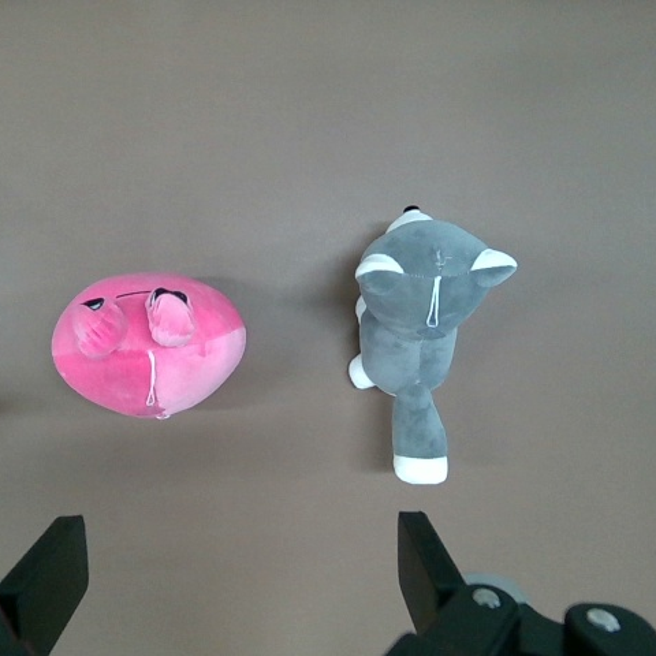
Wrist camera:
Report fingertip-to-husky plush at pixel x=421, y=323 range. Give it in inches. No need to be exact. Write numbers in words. fourteen inches
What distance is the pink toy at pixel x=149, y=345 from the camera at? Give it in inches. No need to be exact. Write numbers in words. eighteen inches
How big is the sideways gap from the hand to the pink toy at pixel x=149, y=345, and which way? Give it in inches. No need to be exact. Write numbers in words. four inches left
